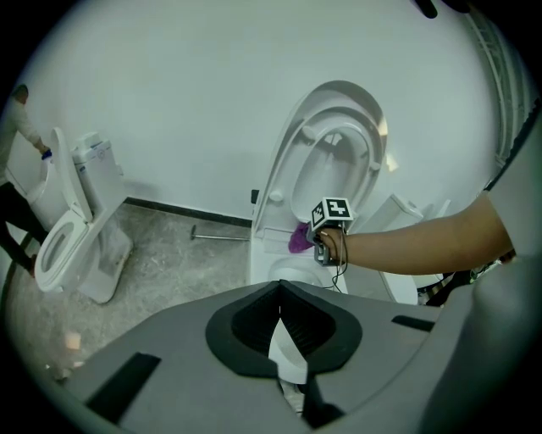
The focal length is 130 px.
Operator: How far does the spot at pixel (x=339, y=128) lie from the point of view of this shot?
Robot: I'd say 27.9 cm.
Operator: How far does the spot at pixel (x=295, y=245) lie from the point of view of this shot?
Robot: I'd say 44.6 cm.
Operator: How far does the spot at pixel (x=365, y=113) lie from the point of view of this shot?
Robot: I'd say 29.7 cm.
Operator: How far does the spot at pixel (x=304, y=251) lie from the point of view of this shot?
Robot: I'd say 47.1 cm.
